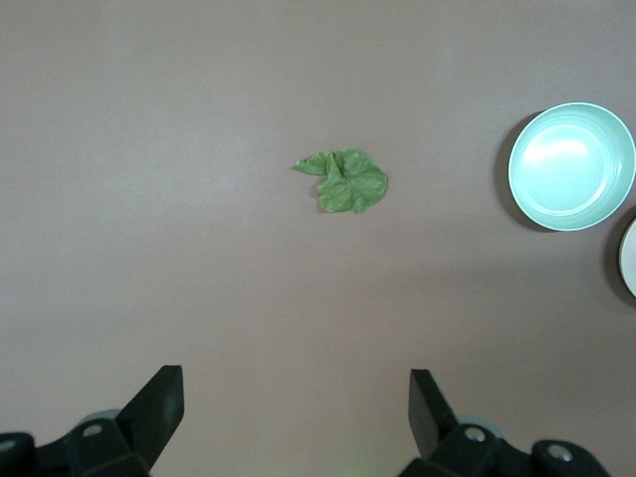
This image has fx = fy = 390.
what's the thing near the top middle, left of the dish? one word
Leaf
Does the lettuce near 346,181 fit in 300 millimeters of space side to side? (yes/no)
Yes
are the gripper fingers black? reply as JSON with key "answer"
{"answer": "yes"}
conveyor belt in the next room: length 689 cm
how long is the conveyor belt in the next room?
The conveyor belt is 689 cm long.
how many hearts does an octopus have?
An octopus has three hearts.
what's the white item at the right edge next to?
It's next to the mint-green dish.
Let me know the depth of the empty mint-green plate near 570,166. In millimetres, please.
About 618 millimeters
